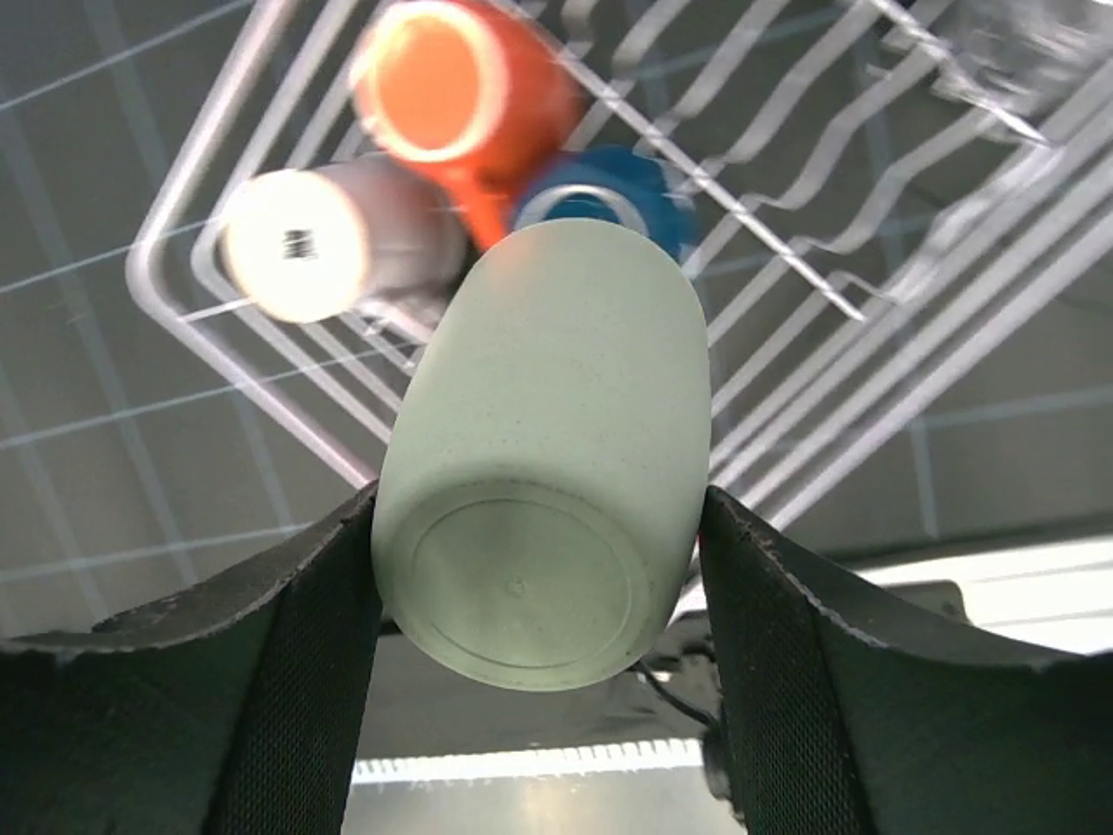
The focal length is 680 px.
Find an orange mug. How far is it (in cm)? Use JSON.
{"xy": [461, 91], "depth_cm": 26.2}
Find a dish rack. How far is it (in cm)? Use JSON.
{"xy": [853, 329], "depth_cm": 37.3}
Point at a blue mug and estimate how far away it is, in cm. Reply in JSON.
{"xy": [613, 183], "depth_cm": 25.1}
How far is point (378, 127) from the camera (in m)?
0.272
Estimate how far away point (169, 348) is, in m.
0.477
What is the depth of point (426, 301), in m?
0.367
